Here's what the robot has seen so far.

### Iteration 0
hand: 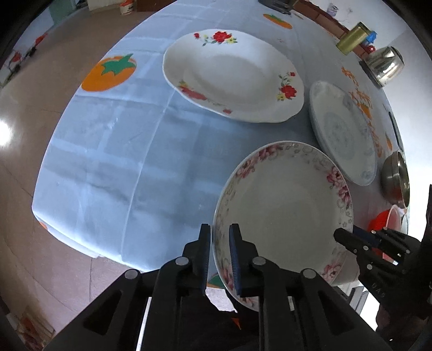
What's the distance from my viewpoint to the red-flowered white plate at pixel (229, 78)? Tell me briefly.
18.2 cm.

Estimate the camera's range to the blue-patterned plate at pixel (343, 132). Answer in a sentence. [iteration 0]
It's roughly 21.0 cm from the lens.

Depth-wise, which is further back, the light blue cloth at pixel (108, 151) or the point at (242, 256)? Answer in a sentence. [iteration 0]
I'd go with the light blue cloth at pixel (108, 151).


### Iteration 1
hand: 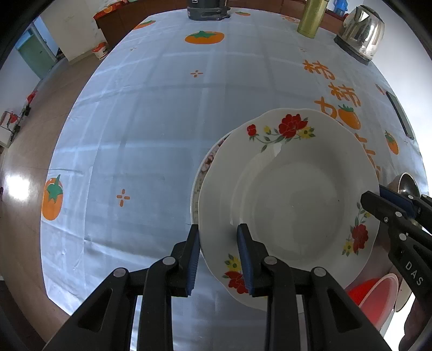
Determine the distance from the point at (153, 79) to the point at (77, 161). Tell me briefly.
About 18.9 cm.

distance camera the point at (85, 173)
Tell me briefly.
Roughly 19.0 cm from the viewpoint.

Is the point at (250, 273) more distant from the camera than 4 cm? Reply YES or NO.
YES


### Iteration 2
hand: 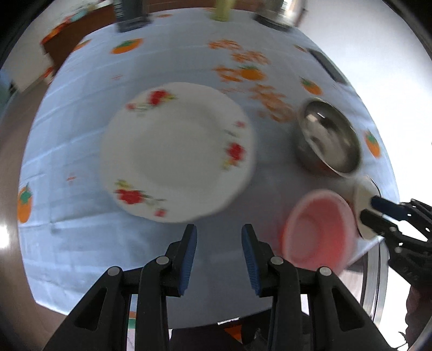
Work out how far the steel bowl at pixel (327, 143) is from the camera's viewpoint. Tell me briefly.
22.0 cm or so.

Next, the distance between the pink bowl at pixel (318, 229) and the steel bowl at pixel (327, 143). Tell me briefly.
About 13.8 cm, straight-line.

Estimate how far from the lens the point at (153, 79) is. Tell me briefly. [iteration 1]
22.9 cm, roughly.

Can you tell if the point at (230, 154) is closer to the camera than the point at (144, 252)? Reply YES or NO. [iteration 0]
NO

